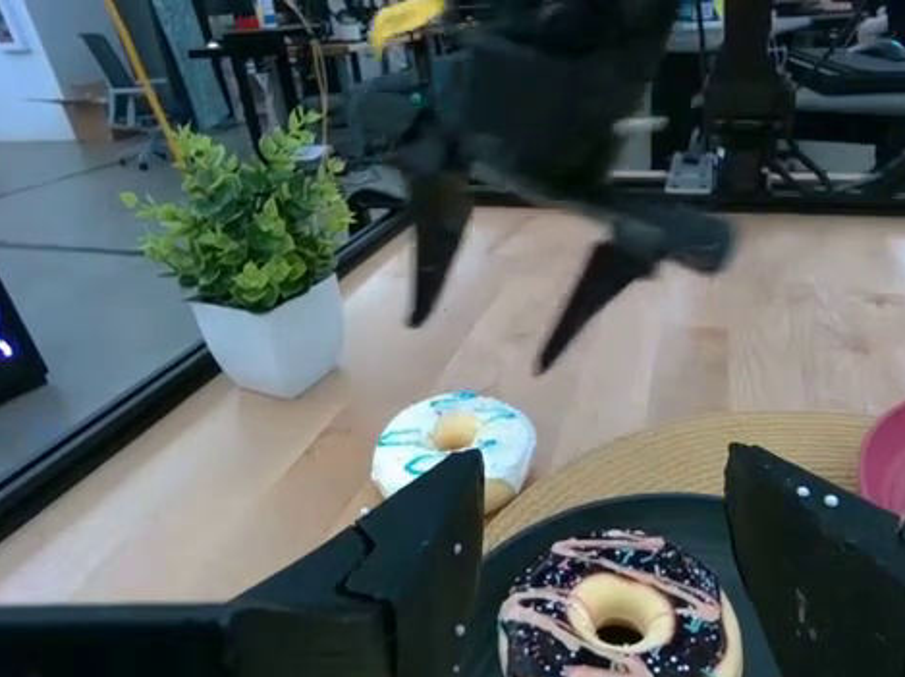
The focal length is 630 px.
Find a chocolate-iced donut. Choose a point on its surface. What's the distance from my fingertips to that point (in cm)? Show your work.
Where the fingertips would meet: at (599, 463), depth ≈ 11.0 cm
Chocolate-iced donut: at (616, 616), depth ≈ 22.6 cm
Forward = object depth - fingertip depth = 22.6 - 11.0 = 11.6 cm
Right of the fingertips ≈ 1.7 cm
Down from the fingertips ≈ 7.6 cm
Total distance = sqrt(forward^2 + right^2 + down^2) = sqrt(11.6^2 + 1.7^2 + 7.6^2) = 14.0 cm
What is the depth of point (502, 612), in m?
0.22
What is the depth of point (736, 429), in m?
0.36
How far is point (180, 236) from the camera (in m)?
0.36
